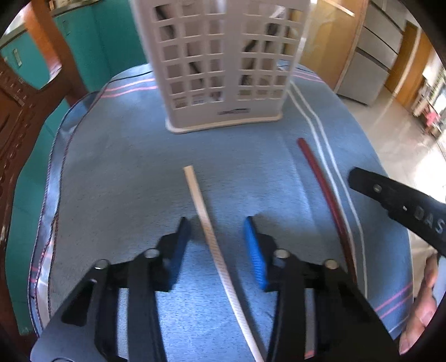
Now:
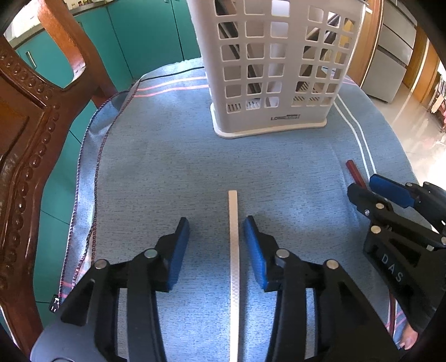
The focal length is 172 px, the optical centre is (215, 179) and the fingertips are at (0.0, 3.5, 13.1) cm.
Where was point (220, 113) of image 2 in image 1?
[168, 109]
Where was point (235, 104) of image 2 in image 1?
[181, 101]
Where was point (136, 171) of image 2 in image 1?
[95, 163]
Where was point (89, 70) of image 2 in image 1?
[64, 72]
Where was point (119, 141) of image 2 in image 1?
[84, 137]
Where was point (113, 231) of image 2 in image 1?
[73, 218]
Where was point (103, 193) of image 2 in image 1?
[66, 183]
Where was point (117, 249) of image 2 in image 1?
[75, 233]
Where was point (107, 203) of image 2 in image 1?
[69, 193]
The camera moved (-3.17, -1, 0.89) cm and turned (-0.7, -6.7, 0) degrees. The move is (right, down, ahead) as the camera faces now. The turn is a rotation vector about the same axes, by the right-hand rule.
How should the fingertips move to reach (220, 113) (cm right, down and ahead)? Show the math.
Same point in image 1: (168, 109)
Lens distortion: too large to triangulate
Depth by eye ≈ 14.5 cm
Right of the camera ≈ 0.4 cm
Down from the camera ≈ -5.9 cm
From the fingertips = (right, down, depth) − fingertips = (0.4, -5.9, 14.5) − (0.0, 3.5, 13.1) = (0.4, -9.4, 1.4) cm
If I closed now, would that point be between the fingertips? no
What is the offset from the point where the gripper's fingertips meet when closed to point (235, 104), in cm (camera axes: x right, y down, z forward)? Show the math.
Same point in image 1: (181, 101)
Lens distortion: too large to triangulate
Depth by eye ≈ 13.6 cm
Right of the camera ≈ 1.7 cm
Down from the camera ≈ -6.3 cm
From the fingertips = (right, down, depth) − fingertips = (1.7, -6.3, 13.6) − (0.0, 3.5, 13.1) = (1.7, -9.8, 0.5) cm
If I closed now, would that point be between the fingertips? no
